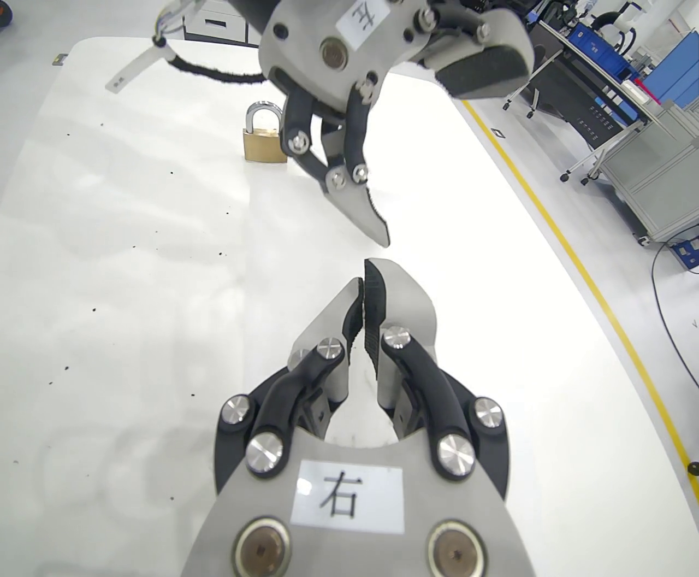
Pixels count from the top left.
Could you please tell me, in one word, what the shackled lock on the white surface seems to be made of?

Metal

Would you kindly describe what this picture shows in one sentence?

Two grey and black robotic grippers are over a white table with a padlock on it, with a yellow floor line and workshop furniture in the background.

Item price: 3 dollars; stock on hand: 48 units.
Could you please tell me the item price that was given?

The item price is 3 dollars.

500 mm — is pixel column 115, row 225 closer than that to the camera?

Yep.

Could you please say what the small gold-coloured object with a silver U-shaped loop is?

A brass padlock

